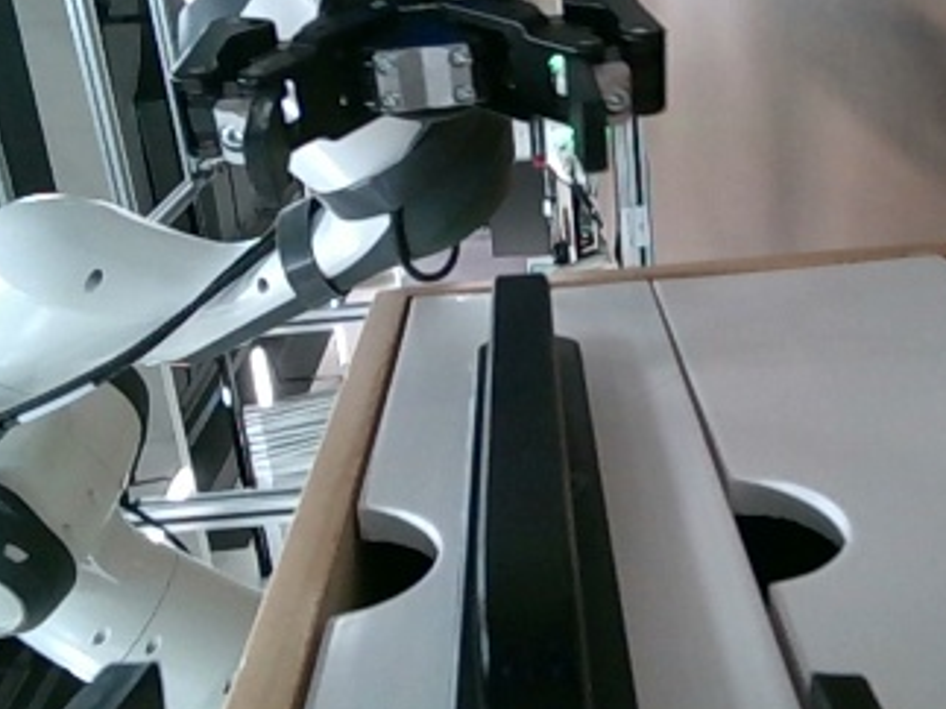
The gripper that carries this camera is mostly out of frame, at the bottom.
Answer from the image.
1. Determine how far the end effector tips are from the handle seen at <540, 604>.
About 1.7 cm
